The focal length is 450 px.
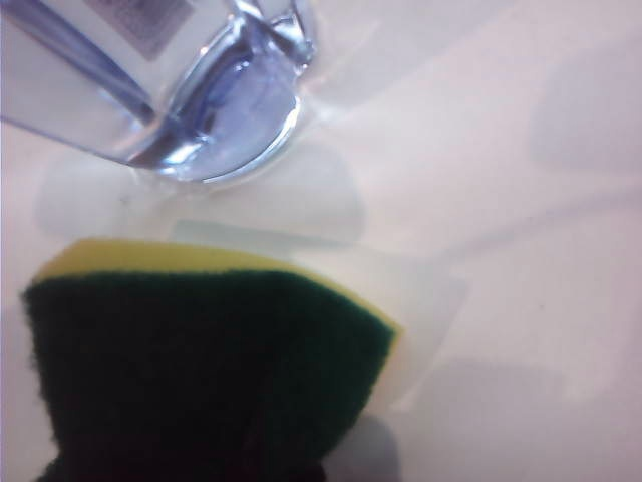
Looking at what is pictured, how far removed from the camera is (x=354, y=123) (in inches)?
4.33

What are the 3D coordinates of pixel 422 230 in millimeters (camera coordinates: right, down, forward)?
(22, -2, 104)

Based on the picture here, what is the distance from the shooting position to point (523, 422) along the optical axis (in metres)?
0.096

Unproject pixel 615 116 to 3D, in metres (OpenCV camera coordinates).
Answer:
(0.061, -0.026, 0.098)

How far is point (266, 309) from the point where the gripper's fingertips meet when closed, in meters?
0.023

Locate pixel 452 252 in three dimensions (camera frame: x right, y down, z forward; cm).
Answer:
(2.8, 0.3, 10.2)

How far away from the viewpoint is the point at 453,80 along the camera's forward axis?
10.6cm

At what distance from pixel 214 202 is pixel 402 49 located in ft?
0.194

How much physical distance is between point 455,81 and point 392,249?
41 mm

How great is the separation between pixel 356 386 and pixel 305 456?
18 mm

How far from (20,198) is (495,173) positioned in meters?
0.127

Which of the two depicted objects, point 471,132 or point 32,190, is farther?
point 32,190

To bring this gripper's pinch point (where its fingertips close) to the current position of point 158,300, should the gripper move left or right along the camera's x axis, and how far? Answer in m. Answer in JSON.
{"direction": "left", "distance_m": 0.030}

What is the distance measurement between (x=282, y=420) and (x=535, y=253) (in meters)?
0.064

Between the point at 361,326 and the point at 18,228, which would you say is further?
the point at 18,228

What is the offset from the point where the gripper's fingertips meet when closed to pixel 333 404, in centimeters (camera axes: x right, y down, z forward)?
(1.0, -0.3, -0.1)

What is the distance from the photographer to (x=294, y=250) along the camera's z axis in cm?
11.0

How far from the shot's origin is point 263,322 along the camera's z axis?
10.0 centimetres

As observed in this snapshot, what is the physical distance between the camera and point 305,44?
114 millimetres

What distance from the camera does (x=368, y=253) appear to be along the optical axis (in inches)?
4.19

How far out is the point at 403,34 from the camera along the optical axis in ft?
0.359

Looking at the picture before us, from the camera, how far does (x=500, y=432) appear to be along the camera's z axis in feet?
0.318

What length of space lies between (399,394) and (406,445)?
0.011 meters

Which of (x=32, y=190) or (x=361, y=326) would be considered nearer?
(x=361, y=326)
